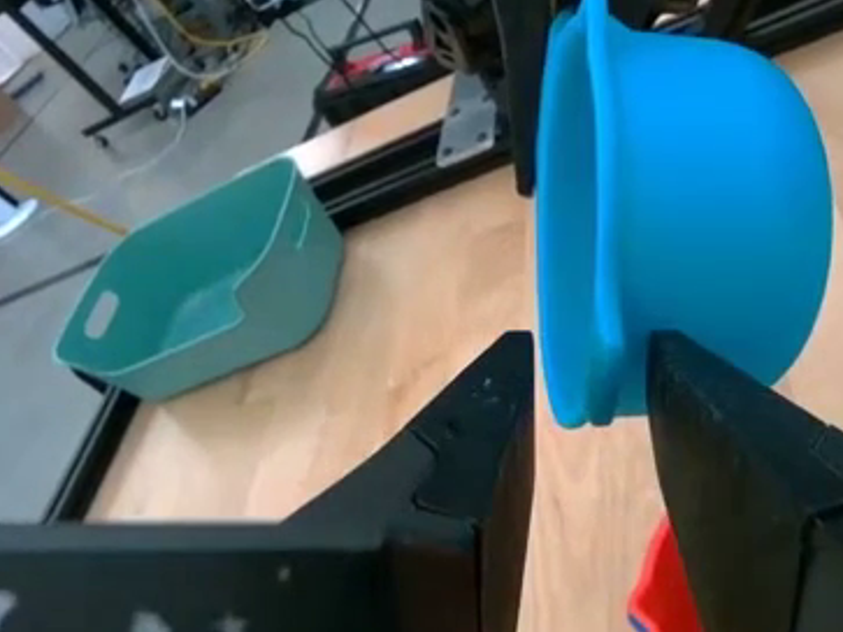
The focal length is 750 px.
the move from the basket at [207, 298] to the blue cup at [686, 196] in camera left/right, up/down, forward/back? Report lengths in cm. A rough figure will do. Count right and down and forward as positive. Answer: +30, -6, -54
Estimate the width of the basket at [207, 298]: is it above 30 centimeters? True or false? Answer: False
